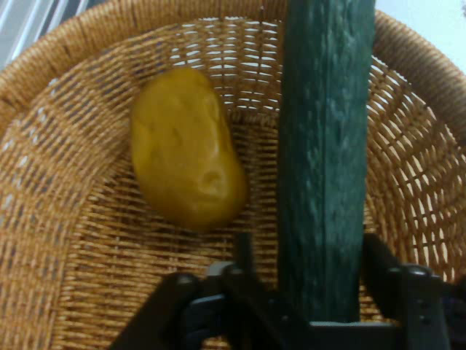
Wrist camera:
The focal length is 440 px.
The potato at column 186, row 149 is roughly 6 cm across.
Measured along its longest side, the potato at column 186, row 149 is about 9 cm.
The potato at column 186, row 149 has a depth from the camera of 23 cm.
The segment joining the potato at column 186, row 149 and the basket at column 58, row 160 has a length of 9 cm.
